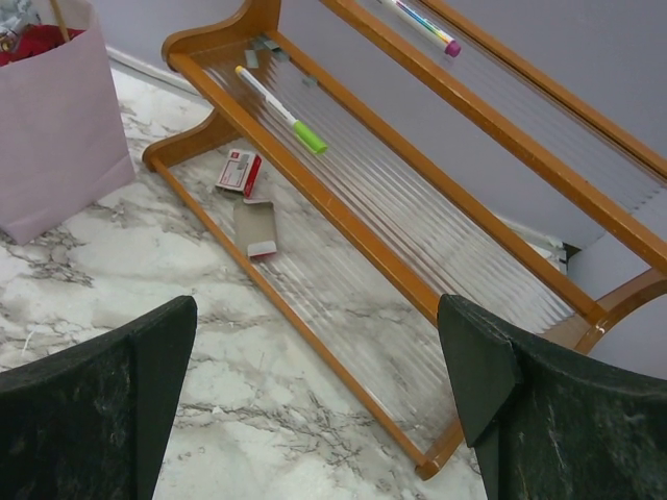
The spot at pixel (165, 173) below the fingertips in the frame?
no
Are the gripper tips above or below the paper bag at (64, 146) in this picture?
below
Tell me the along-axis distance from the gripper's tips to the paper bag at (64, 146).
26.0 centimeters
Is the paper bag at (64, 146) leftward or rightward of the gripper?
left
